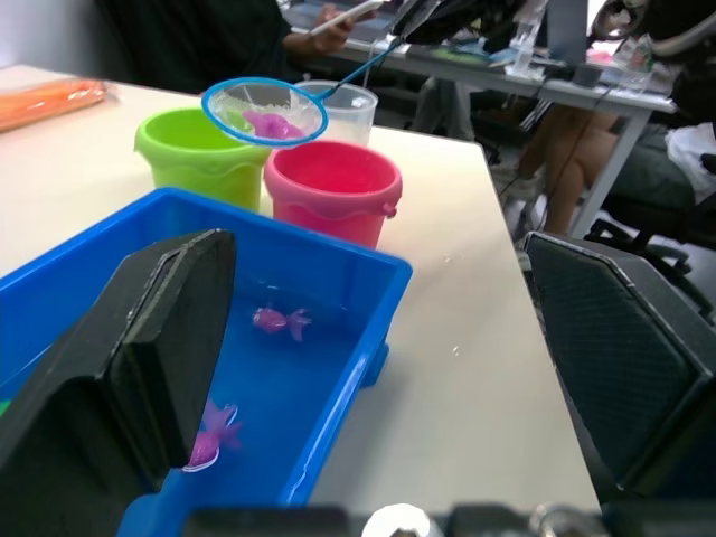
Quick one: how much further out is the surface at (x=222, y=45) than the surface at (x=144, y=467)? About 83.9 cm further away.
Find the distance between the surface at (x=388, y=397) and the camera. 28.2 cm.
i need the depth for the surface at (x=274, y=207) Around 34.0 cm.
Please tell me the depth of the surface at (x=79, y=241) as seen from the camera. The surface at (x=79, y=241) sits about 25.6 cm away.
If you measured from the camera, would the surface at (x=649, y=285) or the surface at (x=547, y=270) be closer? The surface at (x=649, y=285) is the nearer one.
